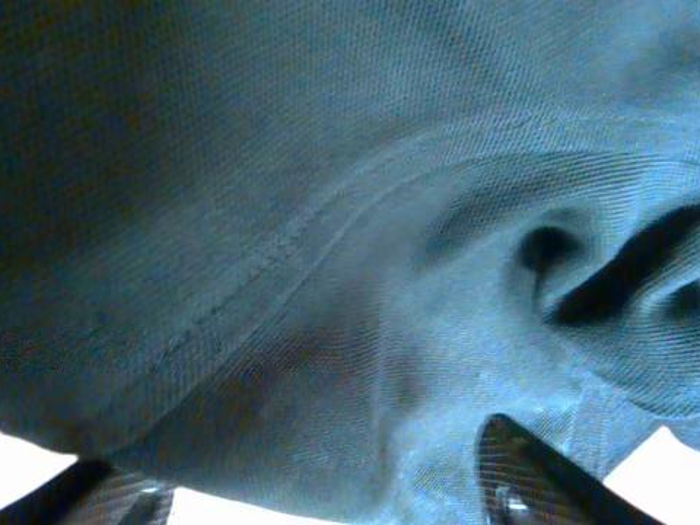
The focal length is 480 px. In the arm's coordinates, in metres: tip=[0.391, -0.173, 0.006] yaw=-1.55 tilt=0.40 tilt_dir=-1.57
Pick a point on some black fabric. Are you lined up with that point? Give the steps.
Black fabric: at (282, 232)
Where the gripper would land: (304, 384)
Error right in the picture ≈ -0.003 m
Error up in the picture ≈ 0.038 m
Picture right, in the arm's axes = (cos(yaw), sin(yaw)) = (cos(-1.55), sin(-1.55)) = (0.021, -1.000)
Picture up, in the arm's axes = (-sin(yaw), cos(yaw)) = (1.000, 0.021)
Move = error right · picture right + error up · picture up = -0.003 · (0.021, -1.000) + 0.038 · (1.000, 0.021) = (0.038, 0.004) m
Goal = tip + move = (0.391, -0.173) + (0.038, 0.004) = (0.429, -0.169) m
Length of the move = √(0.038² + 0.004²) = 0.038 m
Lined up (within 0.02 m)? 0.038 ≥ 0.02, so no
